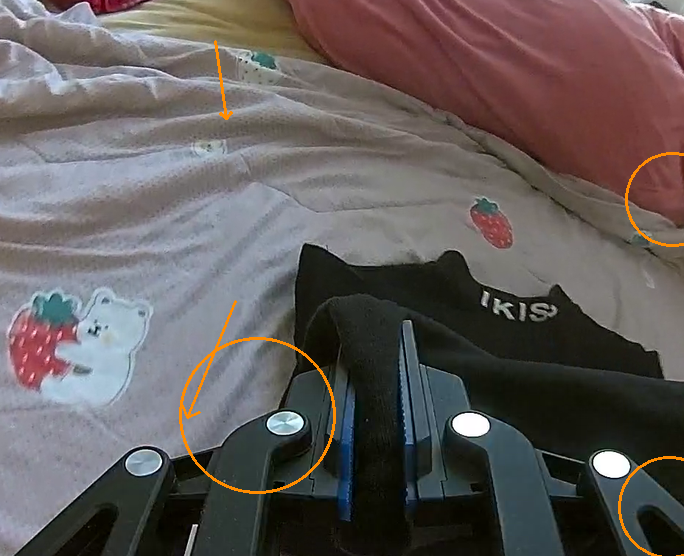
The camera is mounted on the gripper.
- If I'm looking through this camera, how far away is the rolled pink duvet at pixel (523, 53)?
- 0.466 metres
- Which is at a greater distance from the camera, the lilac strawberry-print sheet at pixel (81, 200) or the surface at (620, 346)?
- the surface at (620, 346)
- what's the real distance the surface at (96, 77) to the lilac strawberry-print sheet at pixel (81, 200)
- 0.137 metres
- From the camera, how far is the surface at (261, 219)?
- 0.360 metres
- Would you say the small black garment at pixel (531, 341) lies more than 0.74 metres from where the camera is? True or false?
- false
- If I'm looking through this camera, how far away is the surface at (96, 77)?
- 0.341 metres
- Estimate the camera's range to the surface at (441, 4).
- 0.474 metres
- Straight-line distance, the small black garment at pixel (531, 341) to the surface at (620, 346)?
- 0.127 metres
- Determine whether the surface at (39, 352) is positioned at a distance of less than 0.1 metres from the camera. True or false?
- false
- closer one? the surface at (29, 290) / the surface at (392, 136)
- the surface at (29, 290)
